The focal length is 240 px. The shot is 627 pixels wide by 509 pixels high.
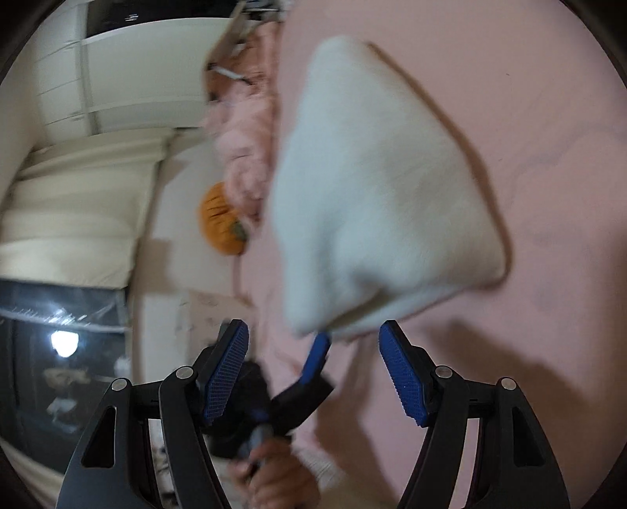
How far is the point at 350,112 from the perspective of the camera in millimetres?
118

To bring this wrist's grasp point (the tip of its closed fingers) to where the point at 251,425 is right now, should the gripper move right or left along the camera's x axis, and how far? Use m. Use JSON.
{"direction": "left", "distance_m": 0.061}

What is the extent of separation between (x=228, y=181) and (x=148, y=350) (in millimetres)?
851

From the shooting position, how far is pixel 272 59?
77.0 centimetres

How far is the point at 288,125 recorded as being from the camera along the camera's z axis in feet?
1.698

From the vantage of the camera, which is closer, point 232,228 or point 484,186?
point 484,186

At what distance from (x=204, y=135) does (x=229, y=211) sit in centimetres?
116.3

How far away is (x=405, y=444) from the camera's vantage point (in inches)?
5.66

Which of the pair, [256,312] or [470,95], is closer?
[470,95]

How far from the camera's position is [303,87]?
41.8 cm

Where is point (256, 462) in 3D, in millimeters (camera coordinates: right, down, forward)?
(-49, 177, 152)

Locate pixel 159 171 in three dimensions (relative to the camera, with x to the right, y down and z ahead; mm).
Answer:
(-1038, -618, 1313)

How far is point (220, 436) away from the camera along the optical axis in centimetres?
16.5

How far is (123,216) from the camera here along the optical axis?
109.0 centimetres

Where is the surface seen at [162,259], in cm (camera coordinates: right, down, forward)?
(-79.0, -1.2, 109.4)

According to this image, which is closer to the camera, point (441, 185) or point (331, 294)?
point (441, 185)

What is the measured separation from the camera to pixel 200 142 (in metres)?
1.542

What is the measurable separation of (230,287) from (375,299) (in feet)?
3.602

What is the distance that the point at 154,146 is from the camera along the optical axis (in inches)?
49.54

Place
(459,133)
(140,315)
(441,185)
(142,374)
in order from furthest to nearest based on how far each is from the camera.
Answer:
1. (140,315)
2. (142,374)
3. (459,133)
4. (441,185)

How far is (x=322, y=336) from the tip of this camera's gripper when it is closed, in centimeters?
9.8

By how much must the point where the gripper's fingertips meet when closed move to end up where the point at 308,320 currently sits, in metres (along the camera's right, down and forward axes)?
(-0.004, 0.013, 0.070)

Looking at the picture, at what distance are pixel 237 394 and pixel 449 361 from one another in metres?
0.206

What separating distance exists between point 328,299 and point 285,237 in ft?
0.291

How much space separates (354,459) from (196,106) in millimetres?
1996

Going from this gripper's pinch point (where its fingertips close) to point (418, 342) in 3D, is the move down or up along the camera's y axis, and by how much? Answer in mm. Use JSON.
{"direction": "down", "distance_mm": 22}

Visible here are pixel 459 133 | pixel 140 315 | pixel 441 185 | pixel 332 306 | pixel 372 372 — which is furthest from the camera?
pixel 140 315
